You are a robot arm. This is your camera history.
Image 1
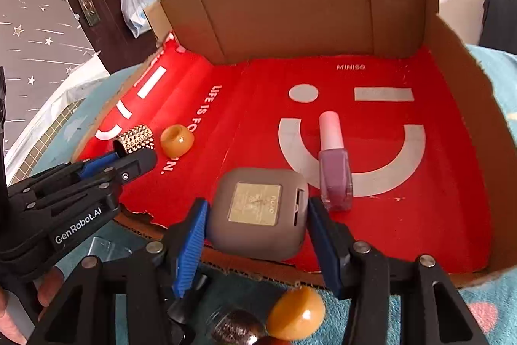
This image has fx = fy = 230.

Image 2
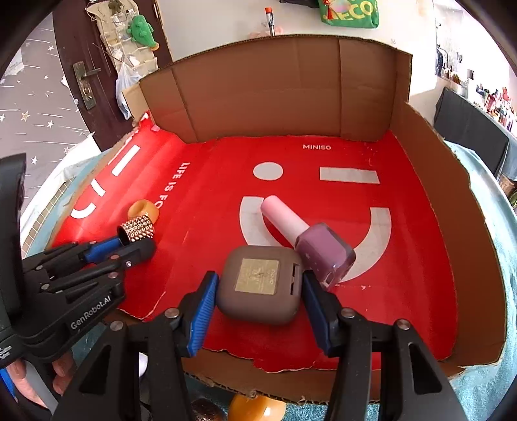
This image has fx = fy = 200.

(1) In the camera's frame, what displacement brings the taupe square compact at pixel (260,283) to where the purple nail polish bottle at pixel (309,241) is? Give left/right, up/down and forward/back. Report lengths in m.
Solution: right 0.03; up 0.02; forward 0.01
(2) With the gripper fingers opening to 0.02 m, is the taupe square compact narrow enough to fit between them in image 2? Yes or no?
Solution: No.
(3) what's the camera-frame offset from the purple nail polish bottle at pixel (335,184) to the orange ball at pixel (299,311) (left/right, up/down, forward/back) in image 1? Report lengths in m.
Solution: left 0.03; down 0.06; back 0.04
